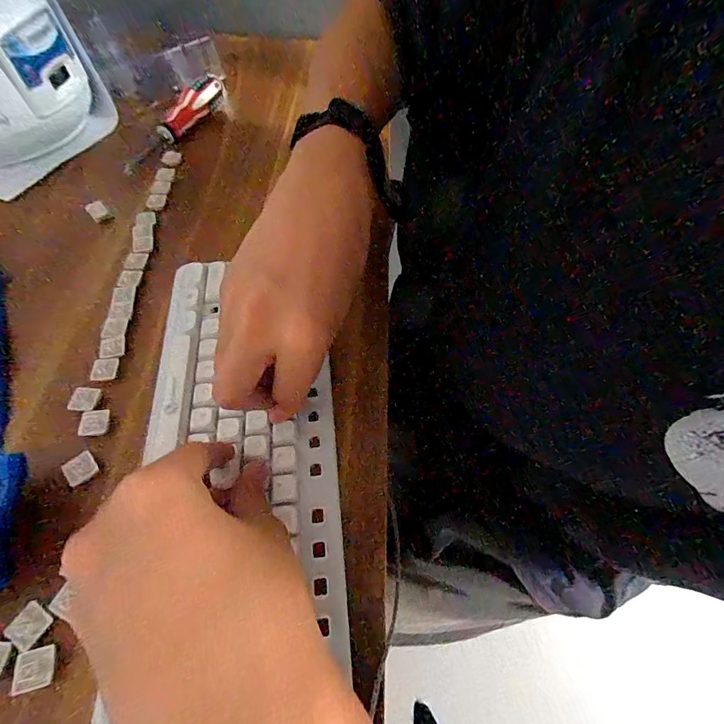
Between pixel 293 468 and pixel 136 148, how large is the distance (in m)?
0.413

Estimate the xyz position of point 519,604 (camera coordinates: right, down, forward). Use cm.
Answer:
(14.7, 22.5, 34.4)

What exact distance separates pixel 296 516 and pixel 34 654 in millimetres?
148

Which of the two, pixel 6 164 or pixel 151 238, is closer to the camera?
pixel 151 238

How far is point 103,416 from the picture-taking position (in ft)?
0.871

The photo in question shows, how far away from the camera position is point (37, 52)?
37.7 cm

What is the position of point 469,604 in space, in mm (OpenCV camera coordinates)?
(99, 224, 343)

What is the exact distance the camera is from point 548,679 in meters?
0.335

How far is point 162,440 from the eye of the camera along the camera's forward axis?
0.805 feet

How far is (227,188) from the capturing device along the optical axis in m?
0.420

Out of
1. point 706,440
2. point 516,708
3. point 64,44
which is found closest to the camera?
point 706,440

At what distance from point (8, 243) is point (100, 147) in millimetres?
157

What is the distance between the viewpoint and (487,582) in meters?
0.337

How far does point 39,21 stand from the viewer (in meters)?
0.370

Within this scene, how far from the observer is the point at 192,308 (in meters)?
0.301

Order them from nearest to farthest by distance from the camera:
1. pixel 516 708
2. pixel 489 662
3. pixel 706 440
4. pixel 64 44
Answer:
pixel 706 440 < pixel 516 708 < pixel 489 662 < pixel 64 44

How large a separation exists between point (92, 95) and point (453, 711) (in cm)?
76.4

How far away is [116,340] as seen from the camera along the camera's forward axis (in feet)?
0.980

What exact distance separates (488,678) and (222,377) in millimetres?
384

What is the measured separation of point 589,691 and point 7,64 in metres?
0.786

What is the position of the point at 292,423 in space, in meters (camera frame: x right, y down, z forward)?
(-0.049, 0.043, 0.257)

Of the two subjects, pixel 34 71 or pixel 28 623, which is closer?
pixel 28 623

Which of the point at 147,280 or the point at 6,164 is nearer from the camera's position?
the point at 147,280
